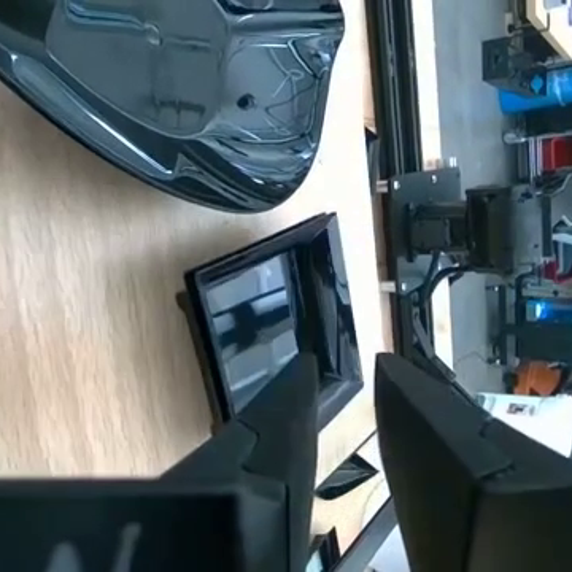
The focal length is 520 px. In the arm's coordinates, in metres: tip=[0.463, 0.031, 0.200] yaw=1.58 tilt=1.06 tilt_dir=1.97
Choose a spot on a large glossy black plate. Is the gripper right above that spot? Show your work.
Large glossy black plate: pixel (172, 88)
Where the gripper would land: (218, 367)
Offset right in the picture ≈ -0.024 m
Offset up in the picture ≈ 0.060 m
Picture right, in the arm's axes = (cos(yaw), sin(yaw)) = (cos(1.58), sin(1.58)) = (-0.009, 1.000)
Picture up, in the arm's axes = (-sin(yaw), cos(yaw)) = (-1.000, -0.009)
Move = offset right · picture right + offset up · picture up = -0.024 · (-0.009, 1.000) + 0.060 · (-1.000, -0.009) = (-0.060, -0.025) m
New position = tip + move = (0.463, 0.031) + (-0.060, -0.025) = (0.403, 0.006) m
Length of the move = √((-0.060)² + (-0.025)²) = 0.065 m
Lined up (within 0.02 m)? 0.065 ≥ 0.02, so no
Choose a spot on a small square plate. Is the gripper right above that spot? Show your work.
Small square plate: pixel (274, 318)
Where the gripper would land: (218, 367)
Offset right in the picture ≈ 0.026 m
Offset up in the picture ≈ 0.011 m
Picture right, in the arm's axes = (cos(yaw), sin(yaw)) = (cos(1.58), sin(1.58)) = (-0.009, 1.000)
Picture up, in the arm's axes = (-sin(yaw), cos(yaw)) = (-1.000, -0.009)
Move = offset right · picture right + offset up · picture up = 0.026 · (-0.009, 1.000) + 0.011 · (-1.000, -0.009) = (-0.011, 0.026) m
New position = tip + move = (0.463, 0.031) + (-0.011, 0.026) = (0.452, 0.057) m
Length of the move = √((-0.011)² + 0.026²) = 0.028 m
Lined up (within 0.02 m)? 0.028 ≥ 0.02, so no
